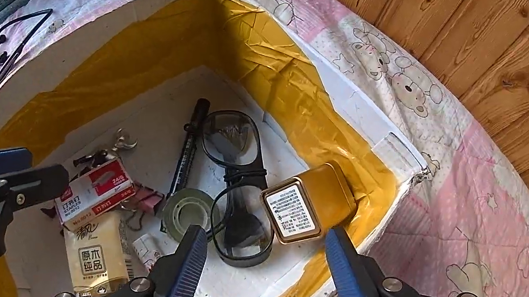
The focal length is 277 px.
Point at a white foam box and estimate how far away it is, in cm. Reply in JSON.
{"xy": [359, 107], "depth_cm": 16.3}
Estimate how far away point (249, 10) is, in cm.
18.6
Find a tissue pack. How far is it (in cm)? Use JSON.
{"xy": [95, 258], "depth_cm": 17.6}
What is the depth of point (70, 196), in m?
0.182
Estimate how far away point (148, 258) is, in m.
0.204
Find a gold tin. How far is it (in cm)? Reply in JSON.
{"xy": [301, 205], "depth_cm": 19.0}
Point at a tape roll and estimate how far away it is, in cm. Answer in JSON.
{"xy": [186, 212], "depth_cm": 21.3}
